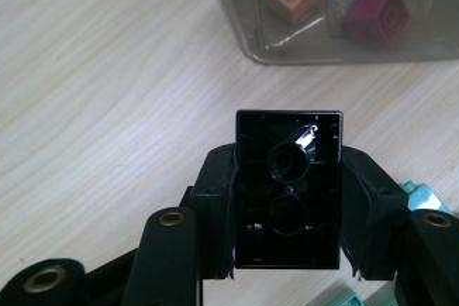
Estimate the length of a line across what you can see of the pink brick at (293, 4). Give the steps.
Physical span ≈ 3.9 cm
Endpoints: (266, 4), (314, 4)
Apparent span = 314 - 266 = 48 px
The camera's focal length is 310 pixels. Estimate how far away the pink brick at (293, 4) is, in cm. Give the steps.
Distance from the camera = focal length · physical span / apparent span = 310 · 3.9 / 48 = 25.2 cm
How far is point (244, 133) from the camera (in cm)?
9.6
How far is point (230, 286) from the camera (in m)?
0.215
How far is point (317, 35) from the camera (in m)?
0.243
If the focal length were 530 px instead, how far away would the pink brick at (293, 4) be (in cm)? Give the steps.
Distance from the camera = focal length · physical span / apparent span = 530 · 3.9 / 48 = 43.1 cm
